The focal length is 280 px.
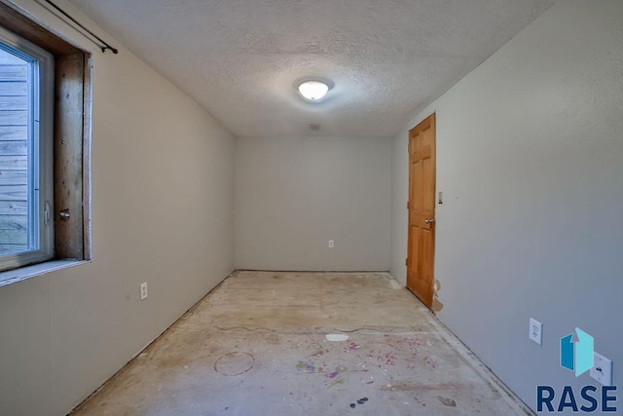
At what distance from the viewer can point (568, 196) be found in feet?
4.24

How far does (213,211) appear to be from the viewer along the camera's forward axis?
3434 millimetres

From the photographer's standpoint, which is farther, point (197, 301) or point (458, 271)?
point (197, 301)

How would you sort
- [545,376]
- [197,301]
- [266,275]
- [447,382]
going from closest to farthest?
[545,376]
[447,382]
[197,301]
[266,275]

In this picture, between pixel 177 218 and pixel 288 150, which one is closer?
pixel 177 218

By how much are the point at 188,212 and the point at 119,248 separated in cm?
98

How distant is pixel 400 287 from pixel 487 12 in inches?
115

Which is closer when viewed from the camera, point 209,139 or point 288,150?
point 209,139

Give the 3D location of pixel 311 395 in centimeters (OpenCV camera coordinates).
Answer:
(0, 107, 159)

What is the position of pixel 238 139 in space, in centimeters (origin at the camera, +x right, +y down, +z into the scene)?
(-113, -105, 425)

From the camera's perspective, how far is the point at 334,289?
3.47 metres

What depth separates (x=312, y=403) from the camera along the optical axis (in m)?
1.52

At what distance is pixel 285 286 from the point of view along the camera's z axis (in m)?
3.56

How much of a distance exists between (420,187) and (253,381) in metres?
2.49

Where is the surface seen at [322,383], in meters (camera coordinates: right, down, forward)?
(0.07, 1.07, 1.69)

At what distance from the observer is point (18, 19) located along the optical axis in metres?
1.24

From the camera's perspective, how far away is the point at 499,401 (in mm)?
1542

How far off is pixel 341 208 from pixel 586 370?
324cm

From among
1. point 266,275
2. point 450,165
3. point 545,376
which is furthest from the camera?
point 266,275

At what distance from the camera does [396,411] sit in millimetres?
1471

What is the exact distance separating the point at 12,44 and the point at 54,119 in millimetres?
361

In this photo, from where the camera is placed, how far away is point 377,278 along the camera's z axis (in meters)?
3.98

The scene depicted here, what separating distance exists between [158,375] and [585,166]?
2550mm
